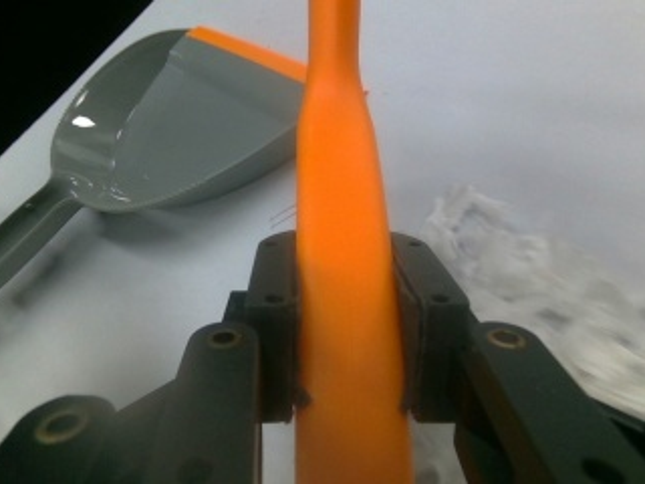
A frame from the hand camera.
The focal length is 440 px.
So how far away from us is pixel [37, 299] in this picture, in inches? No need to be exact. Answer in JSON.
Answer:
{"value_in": 10}
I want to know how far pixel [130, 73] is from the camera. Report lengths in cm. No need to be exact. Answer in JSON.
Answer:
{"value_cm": 31}
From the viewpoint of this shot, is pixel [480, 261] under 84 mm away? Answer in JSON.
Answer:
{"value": false}
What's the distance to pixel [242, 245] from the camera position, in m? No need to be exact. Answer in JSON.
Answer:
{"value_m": 0.22}
